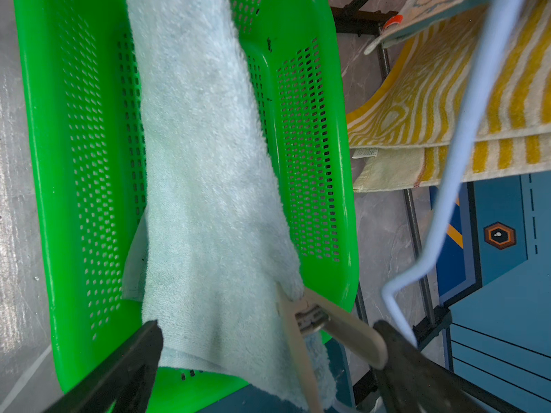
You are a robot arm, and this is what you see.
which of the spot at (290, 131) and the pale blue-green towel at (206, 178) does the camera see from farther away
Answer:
Probably the spot at (290, 131).
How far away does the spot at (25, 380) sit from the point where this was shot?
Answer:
Looks like 19.9 cm.
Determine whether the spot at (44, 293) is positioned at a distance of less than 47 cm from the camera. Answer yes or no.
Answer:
yes
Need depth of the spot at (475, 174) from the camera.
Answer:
The depth is 20.6 cm.
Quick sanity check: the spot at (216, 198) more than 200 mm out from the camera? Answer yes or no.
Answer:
no
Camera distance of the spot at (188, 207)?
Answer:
About 15.2 cm from the camera.
